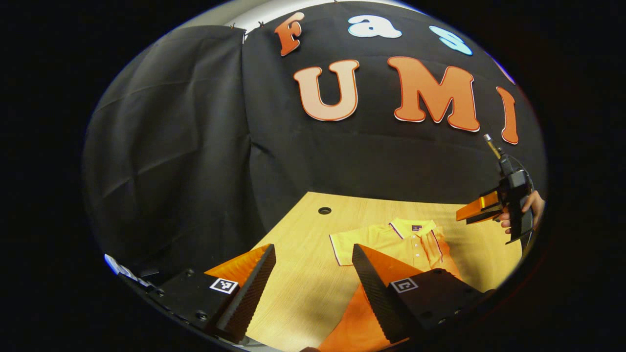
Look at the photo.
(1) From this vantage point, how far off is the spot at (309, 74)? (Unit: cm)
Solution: 52.9
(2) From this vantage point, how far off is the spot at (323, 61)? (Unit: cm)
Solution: 48.1
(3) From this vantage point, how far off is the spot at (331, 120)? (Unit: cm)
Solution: 57.7
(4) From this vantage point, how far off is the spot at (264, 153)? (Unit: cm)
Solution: 76.8
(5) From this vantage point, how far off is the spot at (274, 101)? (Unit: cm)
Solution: 64.2
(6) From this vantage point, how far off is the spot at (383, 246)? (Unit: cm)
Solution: 38.6
